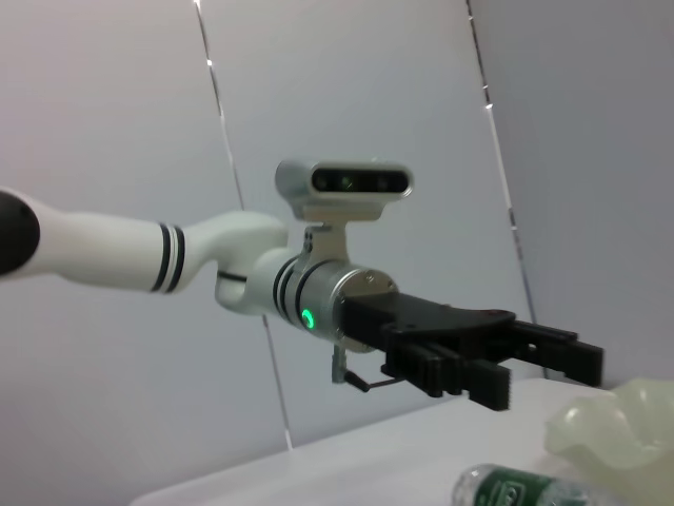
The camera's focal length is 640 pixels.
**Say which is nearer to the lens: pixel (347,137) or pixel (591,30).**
Pixel (591,30).

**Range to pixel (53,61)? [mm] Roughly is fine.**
814 mm.

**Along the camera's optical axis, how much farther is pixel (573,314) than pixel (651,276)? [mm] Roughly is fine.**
153 mm.

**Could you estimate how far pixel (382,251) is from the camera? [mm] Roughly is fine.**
924 mm.

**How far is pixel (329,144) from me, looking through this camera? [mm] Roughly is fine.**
911 mm.

